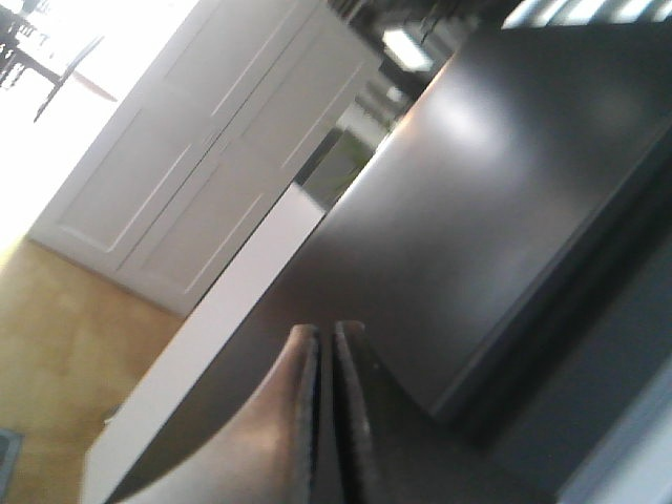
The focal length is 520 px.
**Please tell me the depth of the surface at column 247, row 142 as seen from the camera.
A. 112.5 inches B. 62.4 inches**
A

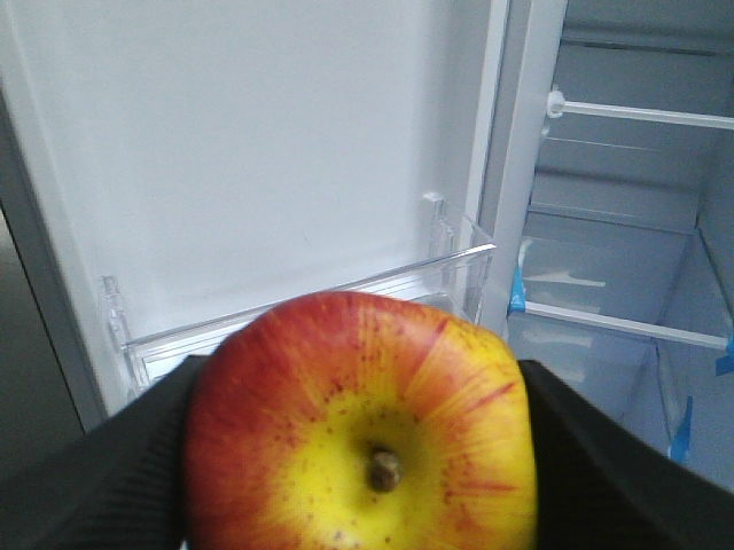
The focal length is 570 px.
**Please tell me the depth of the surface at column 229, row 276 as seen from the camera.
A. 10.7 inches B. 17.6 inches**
B

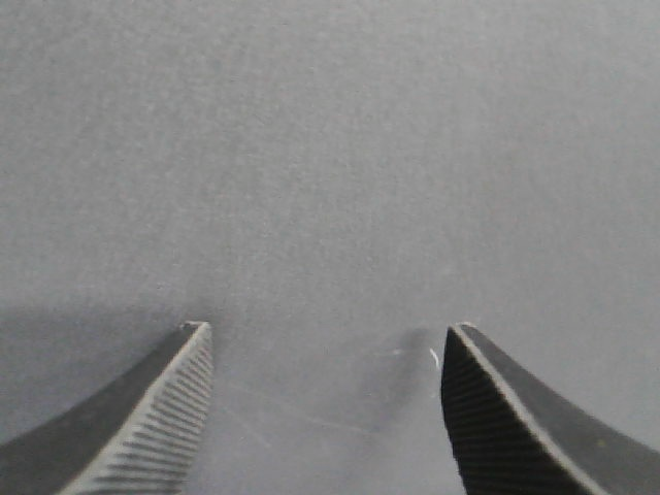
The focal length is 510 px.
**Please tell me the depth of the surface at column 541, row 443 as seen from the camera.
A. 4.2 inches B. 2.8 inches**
B

